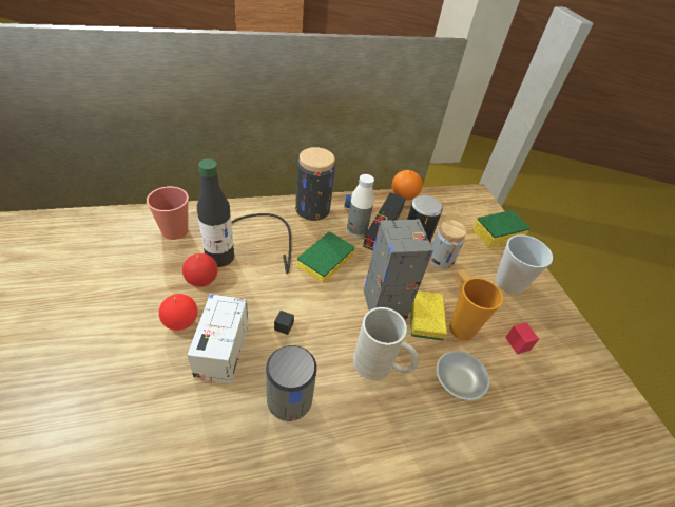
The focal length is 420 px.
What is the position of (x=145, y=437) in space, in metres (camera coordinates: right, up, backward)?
(-0.285, -0.273, -0.625)

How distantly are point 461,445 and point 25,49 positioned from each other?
1.251m

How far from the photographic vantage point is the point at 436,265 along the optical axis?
3.033 ft

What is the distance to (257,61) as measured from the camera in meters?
1.125

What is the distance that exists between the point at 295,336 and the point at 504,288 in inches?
18.06

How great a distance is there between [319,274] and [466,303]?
29.2 cm

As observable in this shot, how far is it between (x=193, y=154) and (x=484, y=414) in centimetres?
105.7

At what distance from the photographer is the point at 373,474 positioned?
2.045 ft

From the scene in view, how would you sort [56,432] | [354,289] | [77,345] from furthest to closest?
1. [354,289]
2. [77,345]
3. [56,432]

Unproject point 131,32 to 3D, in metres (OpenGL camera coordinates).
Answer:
(-0.493, 0.529, -1.009)

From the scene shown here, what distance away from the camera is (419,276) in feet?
2.397

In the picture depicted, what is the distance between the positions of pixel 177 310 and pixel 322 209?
1.311ft

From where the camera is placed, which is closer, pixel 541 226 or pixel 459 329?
pixel 459 329

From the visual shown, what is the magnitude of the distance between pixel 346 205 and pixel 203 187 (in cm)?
38.2

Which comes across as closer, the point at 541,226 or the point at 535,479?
the point at 535,479

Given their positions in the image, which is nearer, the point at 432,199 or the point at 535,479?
the point at 535,479

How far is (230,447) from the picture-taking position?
2.062 ft

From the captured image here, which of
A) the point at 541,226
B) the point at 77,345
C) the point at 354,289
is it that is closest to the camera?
the point at 77,345

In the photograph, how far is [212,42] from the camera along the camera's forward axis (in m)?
1.066

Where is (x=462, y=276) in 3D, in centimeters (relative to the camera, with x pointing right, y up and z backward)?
(26.3, -4.8, -88.9)

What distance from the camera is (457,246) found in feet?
2.876

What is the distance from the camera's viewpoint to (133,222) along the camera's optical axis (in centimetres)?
93.0

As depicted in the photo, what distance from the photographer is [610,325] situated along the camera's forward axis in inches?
76.92
